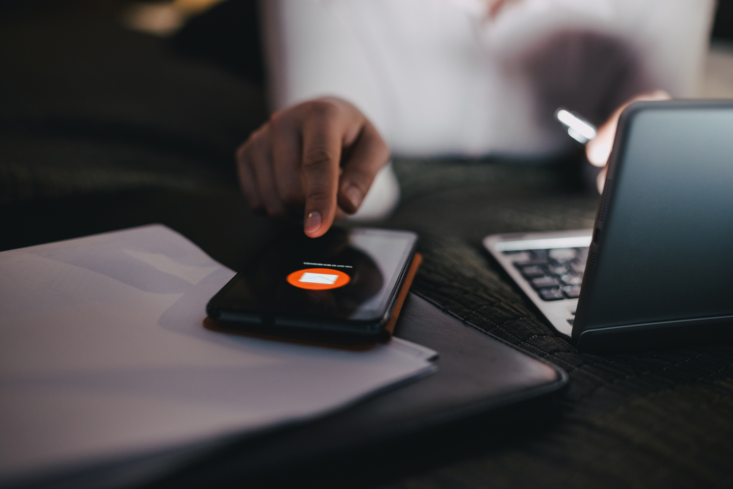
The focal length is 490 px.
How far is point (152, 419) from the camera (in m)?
0.160
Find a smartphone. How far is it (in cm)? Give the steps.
Pixel: (319, 284)
Opposite edges: (206, 308), (410, 263)
Span in pixels = √((410 - 206)² + (308 - 263)²) = 209 px
Actual span ≈ 9.3 cm
Depth = focal length · actual span / span in pixels = 490 · 9.3 / 209 = 21.8 cm
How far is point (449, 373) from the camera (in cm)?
18.3
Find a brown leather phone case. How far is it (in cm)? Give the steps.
Pixel: (325, 337)
Opposite edges: (204, 326), (402, 307)
Span in pixels = √((402 - 204)² + (326 - 307)²) = 199 px
Actual span ≈ 7.9 cm
Depth = focal length · actual span / span in pixels = 490 · 7.9 / 199 = 19.5 cm
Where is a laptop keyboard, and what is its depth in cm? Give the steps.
Pixel: (552, 270)
Opposite edges: (503, 253), (582, 277)
Span in pixels = √((582 - 503)² + (277 - 253)²) = 83 px
Actual span ≈ 4.5 cm
Depth = focal length · actual span / span in pixels = 490 · 4.5 / 83 = 26.6 cm
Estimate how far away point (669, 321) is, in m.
0.214
